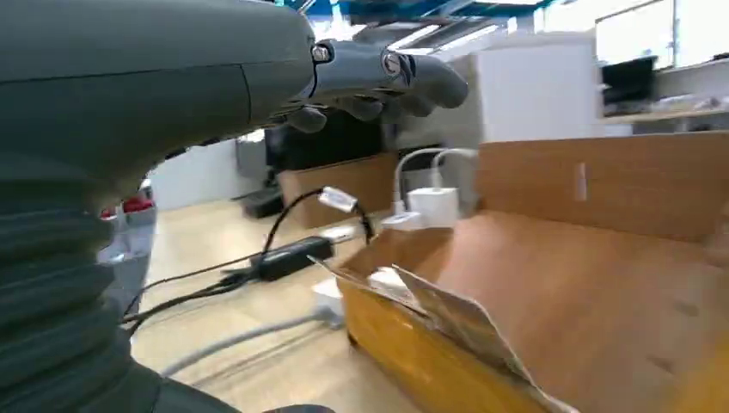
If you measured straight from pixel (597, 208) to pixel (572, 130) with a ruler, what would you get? 0.270 m
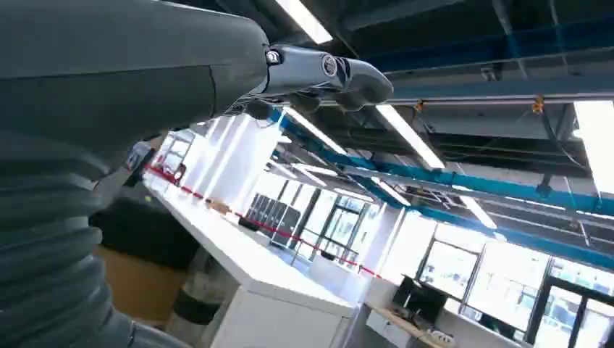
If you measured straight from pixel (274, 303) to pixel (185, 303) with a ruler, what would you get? 0.253 m
